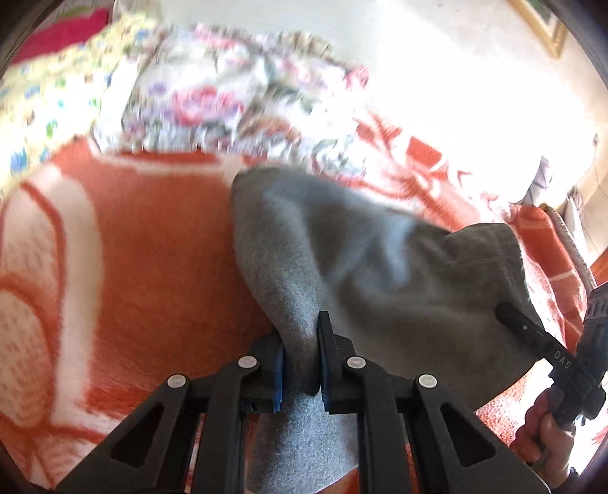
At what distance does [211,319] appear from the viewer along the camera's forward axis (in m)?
0.172

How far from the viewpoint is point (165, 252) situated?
0.189 metres

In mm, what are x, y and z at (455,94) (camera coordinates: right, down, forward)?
(380, -401, 378)

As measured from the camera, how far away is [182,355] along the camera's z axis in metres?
0.149

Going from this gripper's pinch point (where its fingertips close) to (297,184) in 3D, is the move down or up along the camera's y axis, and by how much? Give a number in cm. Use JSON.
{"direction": "up", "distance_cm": 9.0}

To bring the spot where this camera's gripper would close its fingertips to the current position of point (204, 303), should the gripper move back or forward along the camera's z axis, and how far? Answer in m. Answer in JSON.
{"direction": "forward", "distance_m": 0.047}

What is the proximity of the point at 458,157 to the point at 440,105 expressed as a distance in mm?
171

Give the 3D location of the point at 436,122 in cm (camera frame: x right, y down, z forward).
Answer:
(33.9, -33.6, 44.3)

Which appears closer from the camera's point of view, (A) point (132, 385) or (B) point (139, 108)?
(A) point (132, 385)

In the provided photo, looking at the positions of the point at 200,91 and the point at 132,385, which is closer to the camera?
the point at 132,385

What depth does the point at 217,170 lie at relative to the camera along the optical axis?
26.3cm

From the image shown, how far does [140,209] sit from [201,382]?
210 mm

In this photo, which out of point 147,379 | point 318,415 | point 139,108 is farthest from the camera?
point 139,108

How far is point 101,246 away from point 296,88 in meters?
0.338

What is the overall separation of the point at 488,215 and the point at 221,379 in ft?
2.411

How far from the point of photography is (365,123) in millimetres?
435

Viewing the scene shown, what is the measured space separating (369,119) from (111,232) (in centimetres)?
50.2

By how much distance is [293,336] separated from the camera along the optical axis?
9.9 cm

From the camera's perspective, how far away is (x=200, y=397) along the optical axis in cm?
6.3

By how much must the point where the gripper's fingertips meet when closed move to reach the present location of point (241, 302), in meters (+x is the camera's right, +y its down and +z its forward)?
(-0.049, 0.003, 0.057)

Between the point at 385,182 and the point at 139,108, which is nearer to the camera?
the point at 139,108

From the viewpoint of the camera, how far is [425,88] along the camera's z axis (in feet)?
1.237

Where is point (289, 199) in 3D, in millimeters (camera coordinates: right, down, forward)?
(-8, -41, 165)

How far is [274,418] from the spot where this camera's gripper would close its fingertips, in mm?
58

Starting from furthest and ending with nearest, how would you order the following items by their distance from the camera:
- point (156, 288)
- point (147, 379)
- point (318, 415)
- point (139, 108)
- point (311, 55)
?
point (311, 55) → point (139, 108) → point (156, 288) → point (147, 379) → point (318, 415)

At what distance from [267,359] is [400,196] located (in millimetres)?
380

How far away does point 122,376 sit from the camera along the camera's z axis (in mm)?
119
